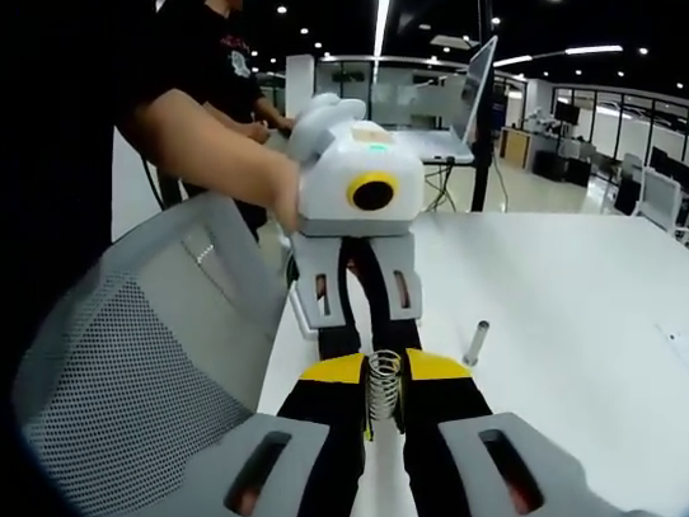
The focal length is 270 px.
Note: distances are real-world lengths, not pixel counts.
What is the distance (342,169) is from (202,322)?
0.207 m

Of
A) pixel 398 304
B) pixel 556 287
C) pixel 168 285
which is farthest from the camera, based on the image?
pixel 556 287

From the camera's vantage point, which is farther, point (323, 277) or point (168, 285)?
point (168, 285)

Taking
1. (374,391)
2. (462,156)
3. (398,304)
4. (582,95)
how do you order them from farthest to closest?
(582,95), (462,156), (398,304), (374,391)

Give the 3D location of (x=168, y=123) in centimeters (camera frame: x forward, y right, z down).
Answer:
(21.5, -19.3, -13.5)

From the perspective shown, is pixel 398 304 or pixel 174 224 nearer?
pixel 398 304

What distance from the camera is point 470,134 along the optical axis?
0.410 metres

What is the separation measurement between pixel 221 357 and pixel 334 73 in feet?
20.541

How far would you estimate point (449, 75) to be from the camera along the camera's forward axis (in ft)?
14.286

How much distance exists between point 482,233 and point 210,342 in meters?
0.505

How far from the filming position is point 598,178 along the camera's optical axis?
11.179 ft

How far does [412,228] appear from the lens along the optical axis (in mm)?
530

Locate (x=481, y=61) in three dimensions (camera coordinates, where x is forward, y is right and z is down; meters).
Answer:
(0.381, 0.264, -0.394)

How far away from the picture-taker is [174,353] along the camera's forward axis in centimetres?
19.2

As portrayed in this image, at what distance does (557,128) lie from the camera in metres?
3.572

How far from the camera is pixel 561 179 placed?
3680mm

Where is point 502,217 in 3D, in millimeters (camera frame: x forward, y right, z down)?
(558, 375, -93)

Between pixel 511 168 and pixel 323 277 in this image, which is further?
pixel 511 168

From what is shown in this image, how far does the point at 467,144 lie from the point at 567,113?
4.835m

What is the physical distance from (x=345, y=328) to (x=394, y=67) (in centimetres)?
614.7

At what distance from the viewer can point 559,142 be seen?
11.528 feet

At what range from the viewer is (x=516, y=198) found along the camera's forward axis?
292.2 centimetres

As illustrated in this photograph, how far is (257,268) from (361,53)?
247.59 inches
